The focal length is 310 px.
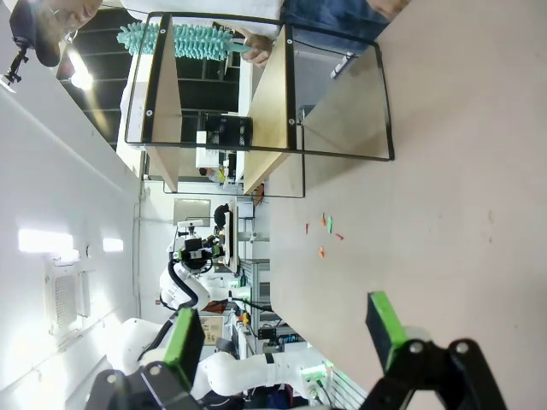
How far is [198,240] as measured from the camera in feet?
3.005

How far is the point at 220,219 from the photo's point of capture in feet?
7.990

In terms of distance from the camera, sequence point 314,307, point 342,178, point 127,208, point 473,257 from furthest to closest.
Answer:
point 127,208, point 314,307, point 342,178, point 473,257

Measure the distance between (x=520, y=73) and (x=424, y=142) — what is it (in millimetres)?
163

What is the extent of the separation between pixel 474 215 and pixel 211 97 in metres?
6.700

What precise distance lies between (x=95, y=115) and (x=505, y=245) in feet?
21.672

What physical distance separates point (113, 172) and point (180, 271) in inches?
161.38

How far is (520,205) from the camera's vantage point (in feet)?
0.704

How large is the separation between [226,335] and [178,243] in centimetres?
254.5

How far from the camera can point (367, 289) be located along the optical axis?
0.487 metres

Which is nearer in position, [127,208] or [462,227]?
[462,227]

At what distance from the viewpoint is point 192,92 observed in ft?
20.294

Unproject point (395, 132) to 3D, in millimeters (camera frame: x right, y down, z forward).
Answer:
(175, -113, 414)

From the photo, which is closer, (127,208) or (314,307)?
(314,307)

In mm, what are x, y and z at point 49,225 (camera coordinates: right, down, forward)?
(-2104, 139, 2348)

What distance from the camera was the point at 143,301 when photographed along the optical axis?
18.949 feet

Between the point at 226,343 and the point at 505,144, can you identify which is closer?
the point at 505,144

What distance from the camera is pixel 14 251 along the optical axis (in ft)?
5.728

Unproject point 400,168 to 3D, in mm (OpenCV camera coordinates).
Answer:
(177, -59, 405)

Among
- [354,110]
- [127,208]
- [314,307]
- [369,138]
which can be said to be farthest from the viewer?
[127,208]

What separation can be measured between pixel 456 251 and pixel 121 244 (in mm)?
5378

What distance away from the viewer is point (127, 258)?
5190mm

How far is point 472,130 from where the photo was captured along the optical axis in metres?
0.272
